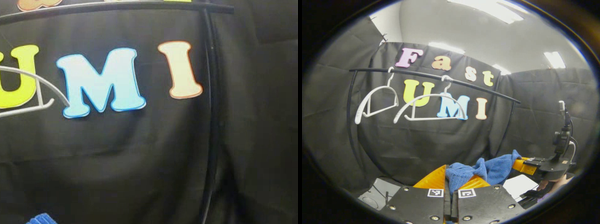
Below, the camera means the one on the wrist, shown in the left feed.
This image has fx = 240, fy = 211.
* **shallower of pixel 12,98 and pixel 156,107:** pixel 12,98
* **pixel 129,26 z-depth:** 101.1 cm
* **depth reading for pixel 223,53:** 109.0 cm
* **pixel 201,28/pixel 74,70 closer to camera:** pixel 74,70
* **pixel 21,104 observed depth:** 85.3 cm
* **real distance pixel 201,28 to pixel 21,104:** 95.4 cm
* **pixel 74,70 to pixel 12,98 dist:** 29.0 cm
